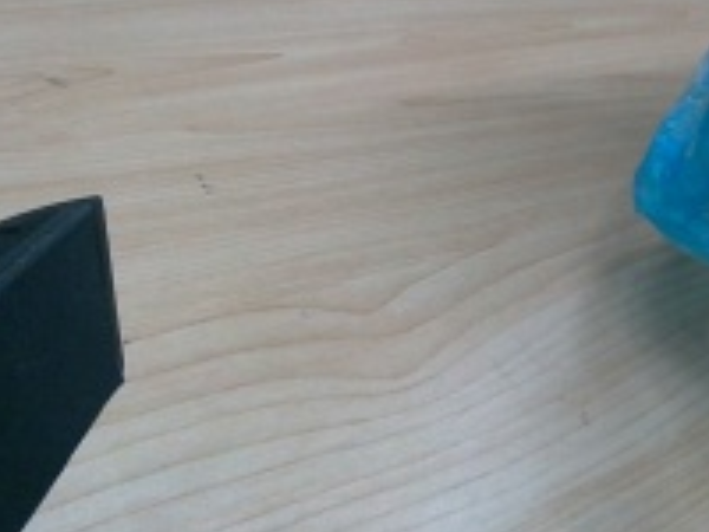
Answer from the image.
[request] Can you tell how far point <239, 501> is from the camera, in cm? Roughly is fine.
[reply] 18 centimetres.
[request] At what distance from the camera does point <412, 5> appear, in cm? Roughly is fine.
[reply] 41 centimetres.
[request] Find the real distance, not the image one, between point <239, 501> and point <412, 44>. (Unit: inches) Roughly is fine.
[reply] 10 inches.
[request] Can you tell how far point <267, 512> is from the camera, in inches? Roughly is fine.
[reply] 7 inches.
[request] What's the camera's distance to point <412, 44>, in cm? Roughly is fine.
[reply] 37 centimetres.
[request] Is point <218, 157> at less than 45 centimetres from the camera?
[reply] Yes.
